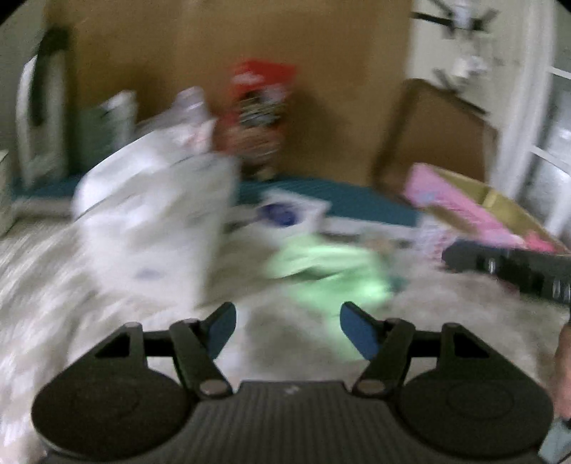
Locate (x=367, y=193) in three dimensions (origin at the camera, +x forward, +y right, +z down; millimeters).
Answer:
(468, 137, -93)

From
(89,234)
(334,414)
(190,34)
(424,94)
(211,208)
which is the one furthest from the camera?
(424,94)

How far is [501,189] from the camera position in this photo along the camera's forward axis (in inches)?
23.69

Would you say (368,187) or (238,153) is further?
(368,187)

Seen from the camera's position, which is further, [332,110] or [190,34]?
[332,110]

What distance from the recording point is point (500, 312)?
0.231m

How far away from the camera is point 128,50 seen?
30.7 cm

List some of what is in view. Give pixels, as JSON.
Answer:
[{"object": "pink tin", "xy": [460, 209]}]

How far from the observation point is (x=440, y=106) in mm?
456

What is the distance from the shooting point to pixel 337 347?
17.3cm

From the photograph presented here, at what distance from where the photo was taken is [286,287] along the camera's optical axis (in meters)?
0.215

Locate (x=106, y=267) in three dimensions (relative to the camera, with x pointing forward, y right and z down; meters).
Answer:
(0.150, -0.128, 0.016)

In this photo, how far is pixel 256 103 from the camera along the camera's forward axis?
0.332 m

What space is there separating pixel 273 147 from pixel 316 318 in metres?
0.281

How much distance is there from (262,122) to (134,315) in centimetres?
30.5

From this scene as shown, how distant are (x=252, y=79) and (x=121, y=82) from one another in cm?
26.9

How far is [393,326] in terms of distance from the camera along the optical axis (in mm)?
96

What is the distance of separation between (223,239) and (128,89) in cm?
37.8
